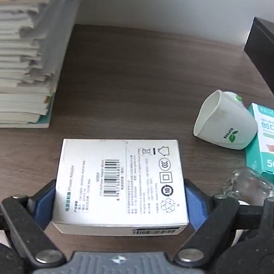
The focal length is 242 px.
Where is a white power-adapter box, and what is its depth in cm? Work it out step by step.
Location: (122, 176)
Edges: (56, 187), (185, 188)
Apparent size = √((185 - 56)² + (188 - 187)²) = 129 px
Real size ≈ 7.4 cm
Depth = focal length · real size / apparent size = 242 · 7.4 / 129 = 13.9 cm
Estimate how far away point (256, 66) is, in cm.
37.4
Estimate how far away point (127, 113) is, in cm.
26.3
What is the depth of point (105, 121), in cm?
25.1
